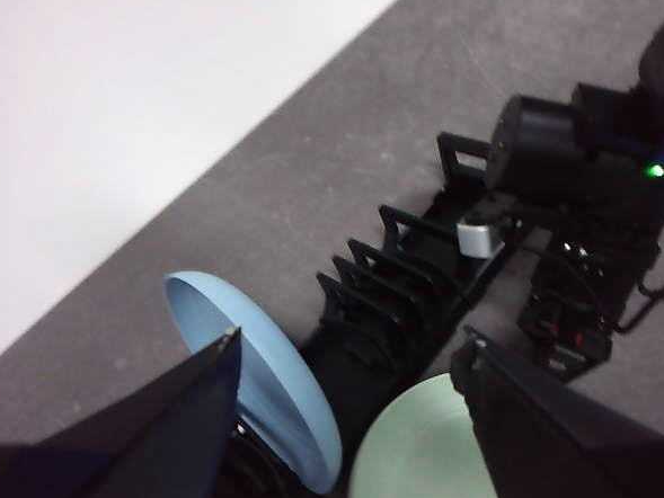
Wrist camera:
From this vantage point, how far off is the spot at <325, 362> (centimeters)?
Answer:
50.0 centimetres.
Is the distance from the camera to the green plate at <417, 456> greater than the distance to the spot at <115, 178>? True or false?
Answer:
False.
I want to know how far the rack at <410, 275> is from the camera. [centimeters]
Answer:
44.4 centimetres.
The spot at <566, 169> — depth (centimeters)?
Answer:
29.5 centimetres.
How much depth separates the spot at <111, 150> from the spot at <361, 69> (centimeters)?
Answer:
11.7 centimetres.
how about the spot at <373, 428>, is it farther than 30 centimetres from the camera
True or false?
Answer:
True.
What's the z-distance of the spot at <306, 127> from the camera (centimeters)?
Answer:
79.0 centimetres.
